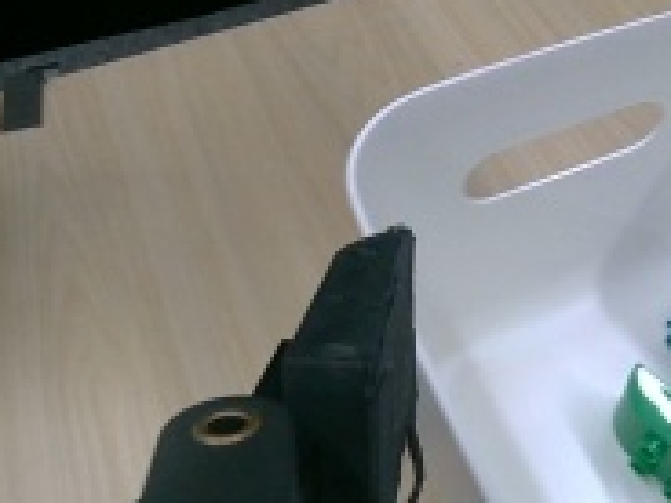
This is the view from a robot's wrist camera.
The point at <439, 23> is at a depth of 49 centimetres.
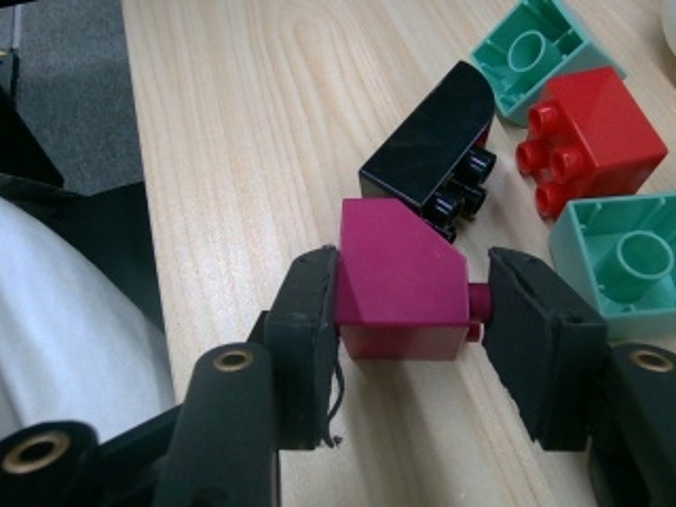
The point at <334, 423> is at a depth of 12 centimetres.
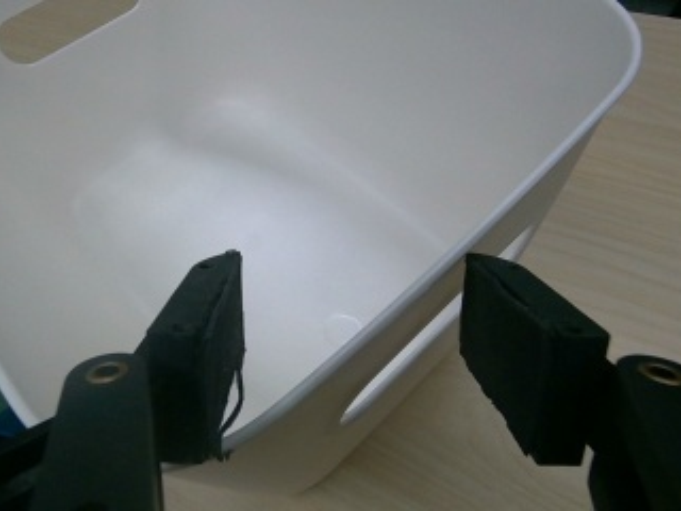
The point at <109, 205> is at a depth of 28 centimetres.
